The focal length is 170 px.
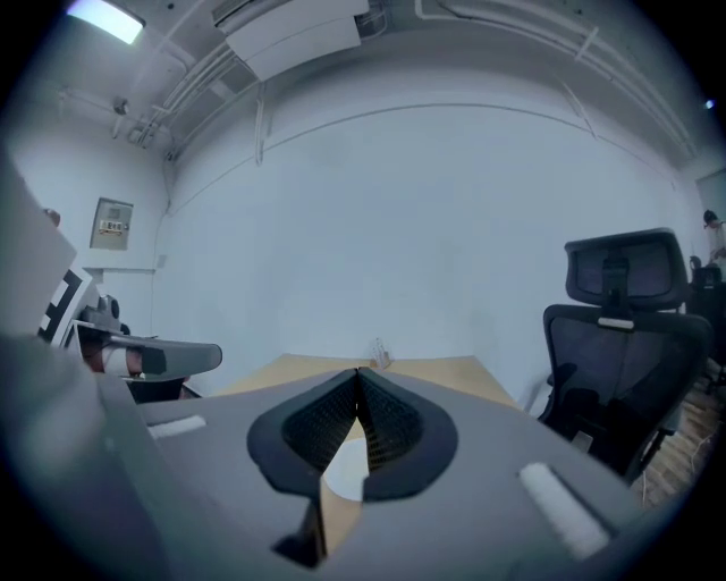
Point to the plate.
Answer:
[344,462]

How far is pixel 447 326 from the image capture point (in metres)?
0.595

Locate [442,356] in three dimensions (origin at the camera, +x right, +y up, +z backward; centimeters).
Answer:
(31.0, -27.1, -60.9)

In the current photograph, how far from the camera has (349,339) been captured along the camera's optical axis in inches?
26.78

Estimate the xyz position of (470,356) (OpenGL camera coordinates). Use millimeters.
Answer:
(418, -273, -584)

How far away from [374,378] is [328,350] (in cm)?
67.4

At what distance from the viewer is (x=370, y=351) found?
0.668 meters

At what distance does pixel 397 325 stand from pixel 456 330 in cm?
22.6

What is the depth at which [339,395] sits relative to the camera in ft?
0.275

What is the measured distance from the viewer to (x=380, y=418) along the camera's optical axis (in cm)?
7.9

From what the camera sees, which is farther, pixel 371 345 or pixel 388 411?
pixel 371 345

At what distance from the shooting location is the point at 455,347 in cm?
59.6

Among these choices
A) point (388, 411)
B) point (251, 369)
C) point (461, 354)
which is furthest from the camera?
point (251, 369)

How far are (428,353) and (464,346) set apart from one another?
0.474 feet

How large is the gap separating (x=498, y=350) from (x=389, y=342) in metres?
0.439

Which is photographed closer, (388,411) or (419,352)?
(388,411)

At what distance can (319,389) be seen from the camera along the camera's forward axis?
76 mm

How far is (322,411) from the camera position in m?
0.071
